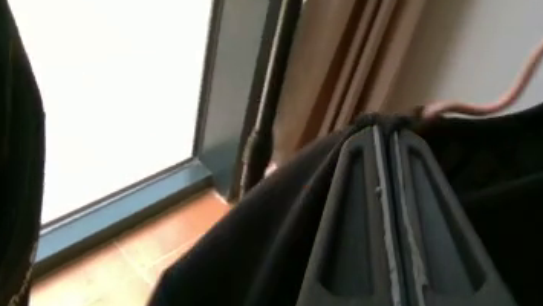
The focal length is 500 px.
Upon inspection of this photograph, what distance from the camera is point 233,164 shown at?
1.498 meters

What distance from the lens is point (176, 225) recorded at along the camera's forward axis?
1.517 metres

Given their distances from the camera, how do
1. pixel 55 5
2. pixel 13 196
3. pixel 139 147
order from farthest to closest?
pixel 139 147
pixel 55 5
pixel 13 196

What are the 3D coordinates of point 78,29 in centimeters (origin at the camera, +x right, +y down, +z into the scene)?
(-39.1, -25.3, 109.5)

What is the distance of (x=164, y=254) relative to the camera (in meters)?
1.429

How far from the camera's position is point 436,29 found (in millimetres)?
1335

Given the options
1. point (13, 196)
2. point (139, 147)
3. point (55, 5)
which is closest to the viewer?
point (13, 196)

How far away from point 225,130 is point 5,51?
1072mm

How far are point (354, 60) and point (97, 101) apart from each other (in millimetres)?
651

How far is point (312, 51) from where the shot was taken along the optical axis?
131.6 cm

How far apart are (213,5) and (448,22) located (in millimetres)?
623

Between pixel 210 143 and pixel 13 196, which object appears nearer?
pixel 13 196

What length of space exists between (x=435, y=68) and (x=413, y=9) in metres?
0.200

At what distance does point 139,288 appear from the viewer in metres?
1.342

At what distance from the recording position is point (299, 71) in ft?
4.486

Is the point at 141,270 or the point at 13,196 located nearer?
the point at 13,196

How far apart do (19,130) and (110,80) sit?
81.1 cm

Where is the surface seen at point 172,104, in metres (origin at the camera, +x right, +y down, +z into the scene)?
(-0.267, -0.132, 1.423)

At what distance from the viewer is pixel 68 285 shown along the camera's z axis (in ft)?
4.351

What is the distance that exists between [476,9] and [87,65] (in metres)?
0.956

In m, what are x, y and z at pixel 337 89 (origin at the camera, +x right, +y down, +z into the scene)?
(0.189, -0.180, 1.397)

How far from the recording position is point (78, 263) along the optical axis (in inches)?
54.12
